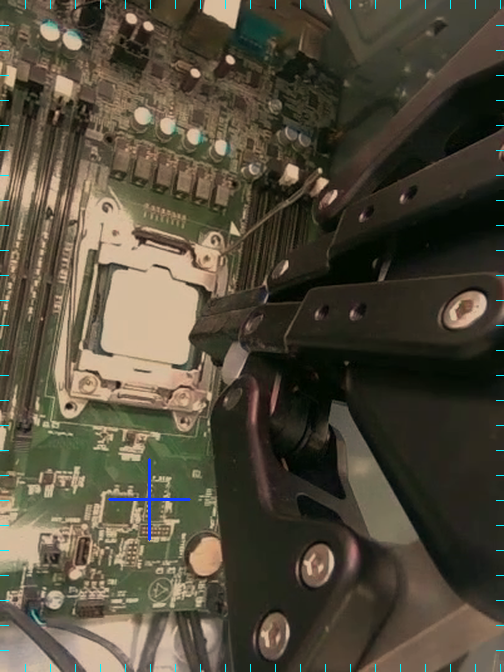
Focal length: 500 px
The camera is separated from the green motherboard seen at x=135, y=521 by 24.0 cm.
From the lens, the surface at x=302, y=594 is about 6.8 cm away.
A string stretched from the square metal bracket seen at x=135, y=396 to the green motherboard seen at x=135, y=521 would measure 6.3 cm.
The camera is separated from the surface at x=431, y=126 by 9.8 cm.
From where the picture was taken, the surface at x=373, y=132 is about 26.7 cm away.
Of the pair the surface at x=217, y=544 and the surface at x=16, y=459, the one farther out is the surface at x=217, y=544.
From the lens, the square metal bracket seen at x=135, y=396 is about 23.6 cm away.
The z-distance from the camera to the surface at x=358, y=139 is 27.9 cm.
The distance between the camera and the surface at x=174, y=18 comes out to 24.6 cm.
